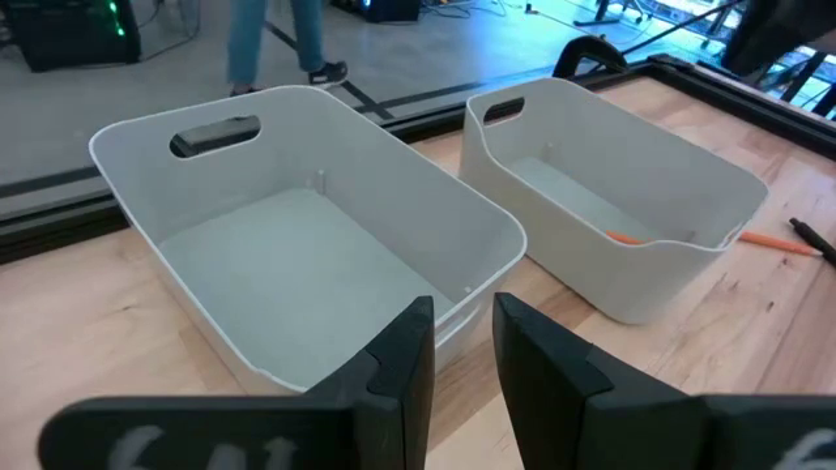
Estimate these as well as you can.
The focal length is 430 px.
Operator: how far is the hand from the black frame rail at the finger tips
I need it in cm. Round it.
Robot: 27
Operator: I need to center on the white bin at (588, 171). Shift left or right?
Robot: right
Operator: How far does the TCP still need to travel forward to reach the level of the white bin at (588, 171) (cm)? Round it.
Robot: 28
